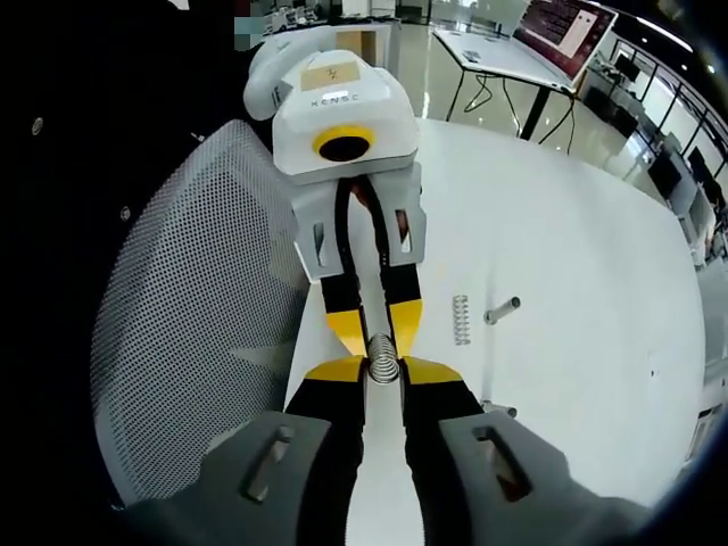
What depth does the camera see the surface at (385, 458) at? 17.6 cm
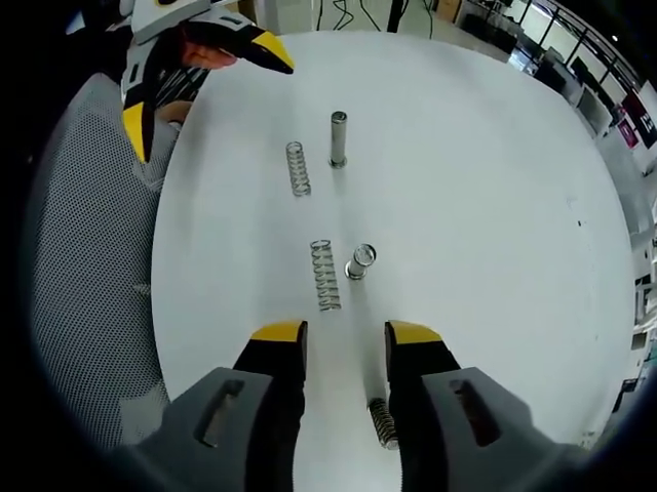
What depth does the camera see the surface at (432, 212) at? 19.1 cm
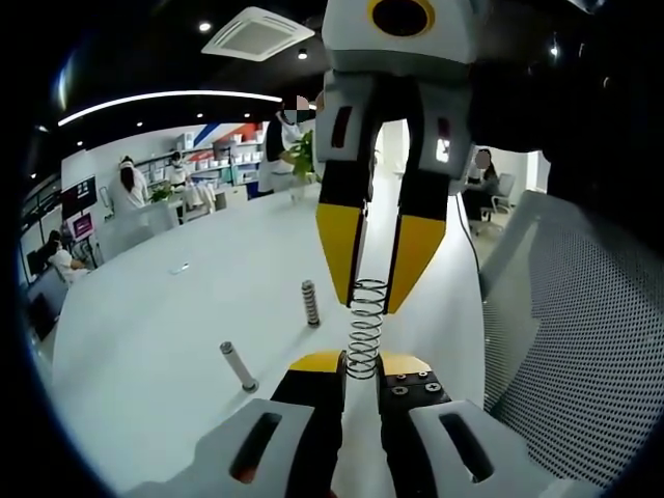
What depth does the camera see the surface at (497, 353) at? 18.3 cm
